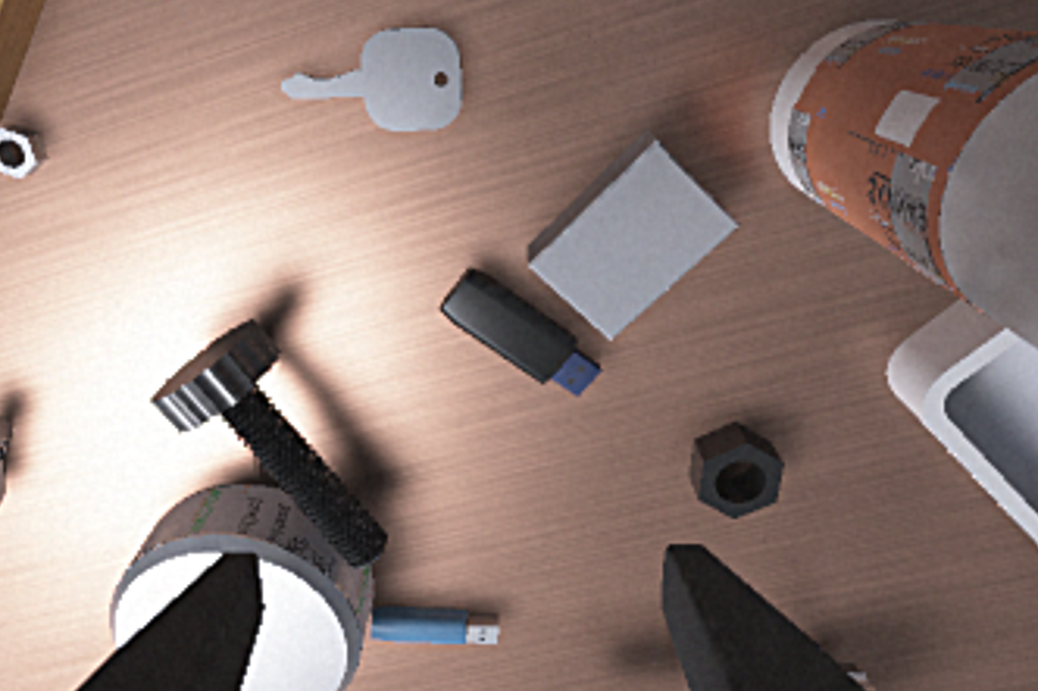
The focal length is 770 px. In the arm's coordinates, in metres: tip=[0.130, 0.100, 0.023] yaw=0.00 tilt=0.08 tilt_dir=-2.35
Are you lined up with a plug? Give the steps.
Plug: pixel (517, 332)
Spot straight below the gripper: (479, 335)
Offset right in the picture ≈ 0.012 m
Offset up in the picture ≈ 0.001 m
Picture right, in the arm's axes = (cos(yaw), sin(yaw)) = (cos(0.00), sin(0.00)) = (1.000, 0.000)
Picture up, in the arm's axes = (-sin(yaw), cos(yaw)) = (0.000, 1.000)
Move = offset right * picture right + offset up * picture up = 0.012 * (1.000, 0.000) + 0.001 * (0.000, 1.000) = (0.012, 0.001) m
Target = tip + move = (0.130, 0.100) + (0.012, 0.001) = (0.142, 0.101) m
Length of the move = sqrt(0.012^2 + 0.001^2) = 0.012 m
Lined up (within 0.02 m)? 0.012 < 0.02, so yes
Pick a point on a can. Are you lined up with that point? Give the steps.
Can: pixel (295, 589)
Spot straight below the gripper: (479, 335)
Offset right in the picture ≈ -0.058 m
Offset up in the picture ≈ -0.077 m
Picture right, in the arm's axes = (cos(yaw), sin(yaw)) = (cos(0.00), sin(0.00)) = (1.000, 0.000)
Picture up, in the arm's axes = (-sin(yaw), cos(yaw)) = (0.000, 1.000)
Move = offset right * picture right + offset up * picture up = -0.058 * (1.000, 0.000) + (-0.077) * (0.000, 1.000) = (-0.058, -0.077) m
Target = tip + move = (0.130, 0.100) + (-0.058, -0.077) = (0.072, 0.023) m
Length of the move = sqrt((-0.058)^2 + (-0.077)^2) = 0.096 m
Lined up (within 0.02 m)? 0.096 >= 0.02, so no
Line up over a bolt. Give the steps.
Bolt: pixel (267, 436)
Spot straight below the gripper: (479, 335)
Offset right in the picture ≈ -0.065 m
Offset up in the picture ≈ -0.028 m
Picture right, in the arm's axes = (cos(yaw), sin(yaw)) = (cos(0.00), sin(0.00)) = (1.000, 0.000)
Picture up, in the arm's axes = (-sin(yaw), cos(yaw)) = (0.000, 1.000)
Move = offset right * picture right + offset up * picture up = -0.065 * (1.000, 0.000) + (-0.028) * (0.000, 1.000) = (-0.065, -0.028) m
Target = tip + move = (0.130, 0.100) + (-0.065, -0.028) = (0.065, 0.072) m
Length of the move = sqrt((-0.065)^2 + (-0.028)^2) = 0.071 m
Lined up to begin with (within 0.02 m)? 0.071 >= 0.02, so no
